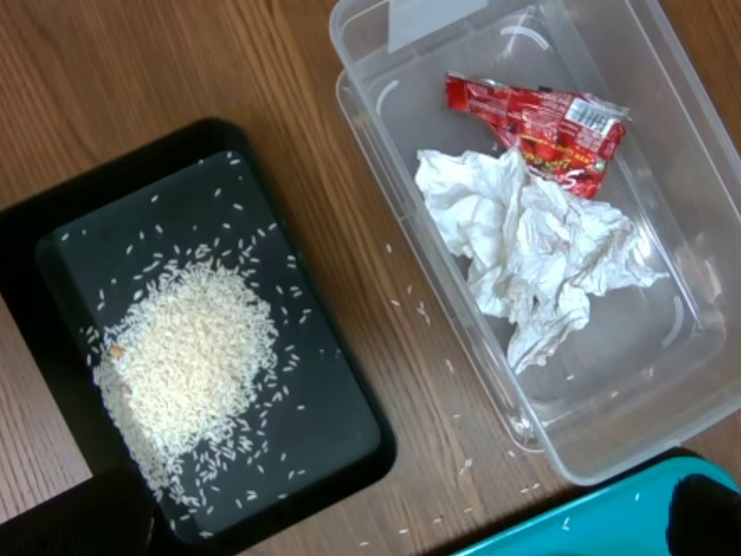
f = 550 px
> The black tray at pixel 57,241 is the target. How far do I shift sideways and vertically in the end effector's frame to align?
Shift 25.5 centimeters to the left and 5.8 centimeters down.
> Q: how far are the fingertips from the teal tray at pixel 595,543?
Something like 38.2 centimeters.
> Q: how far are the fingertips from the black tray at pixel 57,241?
Something like 39.6 centimeters.
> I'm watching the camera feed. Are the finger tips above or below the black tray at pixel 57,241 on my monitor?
In the image, the finger tips are below the black tray at pixel 57,241.
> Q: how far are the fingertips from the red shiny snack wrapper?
Something like 35.0 centimeters.
